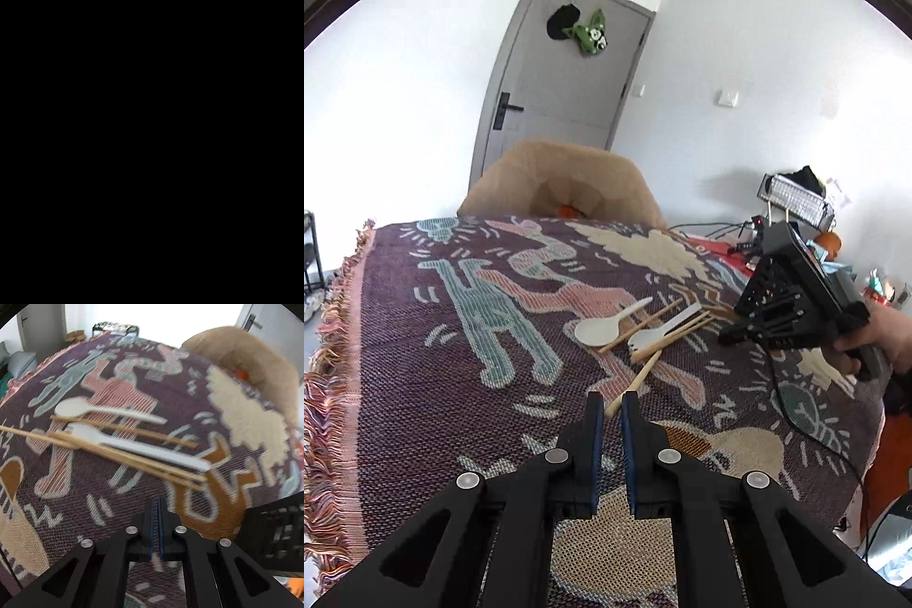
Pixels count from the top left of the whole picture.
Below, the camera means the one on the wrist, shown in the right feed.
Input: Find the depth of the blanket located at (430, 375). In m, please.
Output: 0.183 meters
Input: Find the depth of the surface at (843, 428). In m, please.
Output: 0.248 meters
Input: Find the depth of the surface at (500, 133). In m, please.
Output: 1.350 meters
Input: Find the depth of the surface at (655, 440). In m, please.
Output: 0.089 meters
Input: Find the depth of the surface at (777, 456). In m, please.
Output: 0.200 meters
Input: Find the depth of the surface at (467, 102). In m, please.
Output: 1.135 meters
